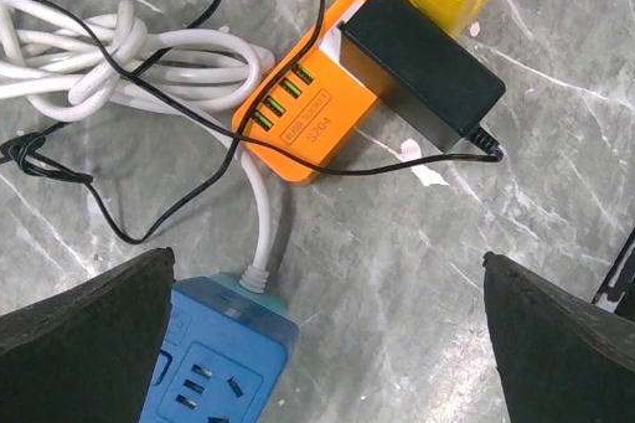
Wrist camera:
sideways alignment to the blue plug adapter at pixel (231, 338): left: 3.9 cm
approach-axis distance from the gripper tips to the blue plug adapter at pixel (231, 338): 0.7 cm
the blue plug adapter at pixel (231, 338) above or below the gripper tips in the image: below
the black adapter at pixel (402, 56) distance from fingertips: 11.4 cm
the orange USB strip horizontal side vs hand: left
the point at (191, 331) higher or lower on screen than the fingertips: lower
